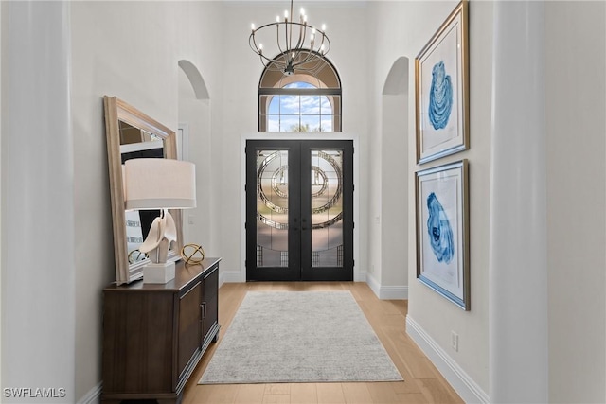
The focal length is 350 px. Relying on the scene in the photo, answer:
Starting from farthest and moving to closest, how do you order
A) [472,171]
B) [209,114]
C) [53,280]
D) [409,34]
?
1. [209,114]
2. [409,34]
3. [472,171]
4. [53,280]

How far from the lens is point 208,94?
4570mm

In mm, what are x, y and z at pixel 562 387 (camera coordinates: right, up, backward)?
(992, -708, -1354)

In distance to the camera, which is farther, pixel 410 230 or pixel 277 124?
pixel 277 124

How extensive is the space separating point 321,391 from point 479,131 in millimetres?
1823

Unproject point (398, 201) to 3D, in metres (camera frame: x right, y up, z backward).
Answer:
(1.17, 0.01, -4.36)

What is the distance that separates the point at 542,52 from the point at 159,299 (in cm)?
209

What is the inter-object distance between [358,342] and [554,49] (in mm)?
2437

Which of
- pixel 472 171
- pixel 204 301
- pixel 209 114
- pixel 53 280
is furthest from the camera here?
pixel 209 114

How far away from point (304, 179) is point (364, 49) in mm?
2135

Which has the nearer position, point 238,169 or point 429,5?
point 429,5

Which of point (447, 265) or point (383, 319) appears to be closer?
point (447, 265)

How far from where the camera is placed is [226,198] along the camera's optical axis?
5230mm

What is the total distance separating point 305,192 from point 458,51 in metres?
3.25

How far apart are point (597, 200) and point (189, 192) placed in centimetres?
198

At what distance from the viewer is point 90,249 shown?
1938 mm

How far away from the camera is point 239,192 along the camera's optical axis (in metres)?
5.22

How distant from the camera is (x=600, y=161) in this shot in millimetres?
1229

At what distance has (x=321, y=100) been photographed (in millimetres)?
5375

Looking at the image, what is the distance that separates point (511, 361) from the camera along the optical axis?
1333mm

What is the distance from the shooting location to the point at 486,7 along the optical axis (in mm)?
1891

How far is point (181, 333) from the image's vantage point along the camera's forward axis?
204cm

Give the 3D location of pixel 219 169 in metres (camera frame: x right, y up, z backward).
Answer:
(-1.21, 0.46, -5.11)
